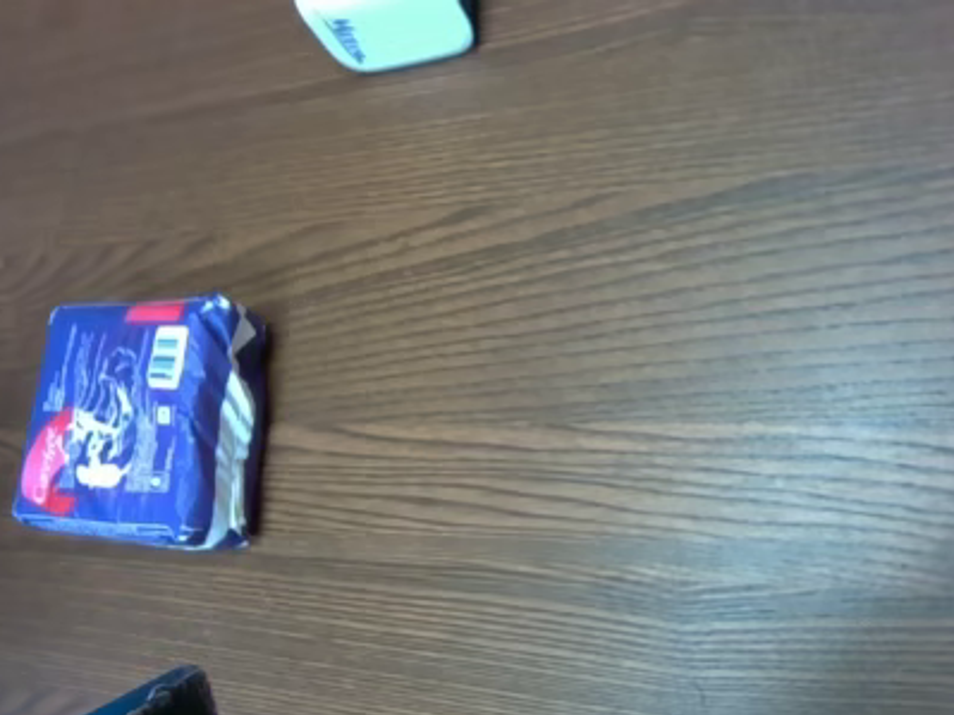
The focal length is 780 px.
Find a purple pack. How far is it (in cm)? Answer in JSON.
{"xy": [142, 465], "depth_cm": 39.7}
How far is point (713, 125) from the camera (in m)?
0.387
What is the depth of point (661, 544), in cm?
36.2
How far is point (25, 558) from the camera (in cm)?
49.0
